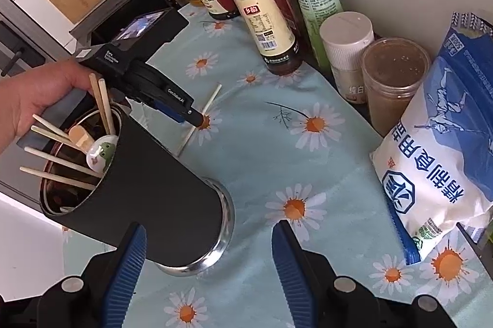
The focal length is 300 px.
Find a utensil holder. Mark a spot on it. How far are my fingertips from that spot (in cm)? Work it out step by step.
Where the fingertips would meet: pixel (209, 237), depth ≈ 12.9 cm
Utensil holder: pixel (184, 213), depth ≈ 25.5 cm
Forward = object depth - fingertip depth = 25.5 - 12.9 = 12.6 cm
Right of the fingertips ≈ -2.0 cm
Down from the fingertips ≈ 1.3 cm
Distance = sqrt(forward^2 + right^2 + down^2) = sqrt(12.6^2 + (-2.0)^2 + 1.3^2) = 12.8 cm
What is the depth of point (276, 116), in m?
0.347
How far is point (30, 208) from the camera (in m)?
1.589
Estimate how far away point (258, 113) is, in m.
0.365
